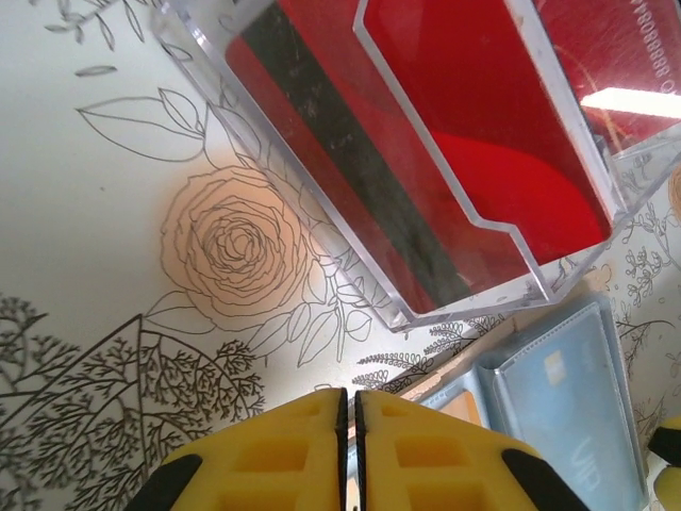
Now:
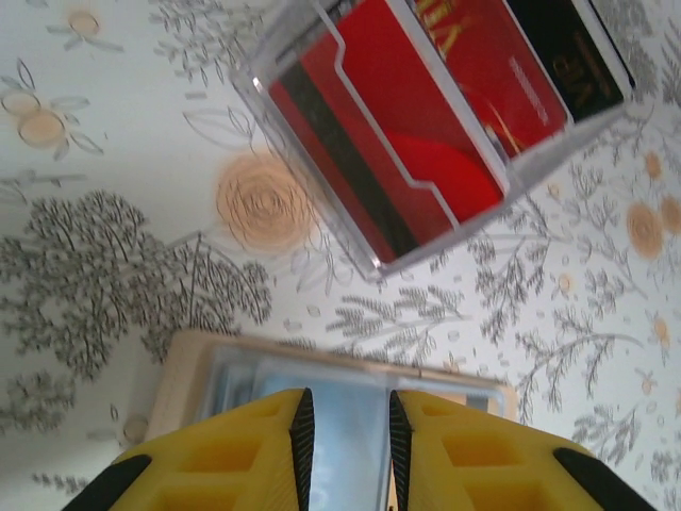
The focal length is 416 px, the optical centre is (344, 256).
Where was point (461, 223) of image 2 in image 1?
[543, 265]
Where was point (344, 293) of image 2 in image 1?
[361, 353]
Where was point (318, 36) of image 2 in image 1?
out of view
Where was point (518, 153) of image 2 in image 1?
[619, 149]
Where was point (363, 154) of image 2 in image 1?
[393, 168]
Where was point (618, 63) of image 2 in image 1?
out of view
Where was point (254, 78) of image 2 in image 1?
[196, 29]
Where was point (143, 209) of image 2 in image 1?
[30, 297]
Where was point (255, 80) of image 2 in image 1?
[198, 33]
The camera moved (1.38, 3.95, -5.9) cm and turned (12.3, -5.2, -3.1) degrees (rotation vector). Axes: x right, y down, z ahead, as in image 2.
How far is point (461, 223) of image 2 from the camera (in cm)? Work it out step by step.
In image 1: (543, 265)
Lens distortion: small
With the camera's turn undone = (543, 265) rotated by (-12.3, 5.2, 3.1) degrees = (596, 372)
Disparity in y = 372 - 223 = 149 px
Pixels from centre = 372 - 256 = 116 px
Depth = (focal length * move down - pixels from centre * move ahead) / disparity = (416 * 3.95 - 116 * (-5.9)) / 149 = (1643.2 - (-684.4)) / 149 = 2327.6 / 149 = 15.6 cm
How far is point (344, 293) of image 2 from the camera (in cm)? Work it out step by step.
In image 1: (361, 353)
Lens distortion: small
With the camera's turn undone = (361, 353) rotated by (-12.3, 5.2, 3.1) degrees = (394, 457)
Disparity in y = 457 - 293 = 164 px
Pixels from centre = 457 - 256 = 201 px
Depth = (focal length * move down - pixels from centre * move ahead) / disparity = (416 * 3.95 - 201 * (-5.9)) / 164 = (1643.2 - (-1185.9)) / 164 = 2829.1 / 164 = 17.3 cm
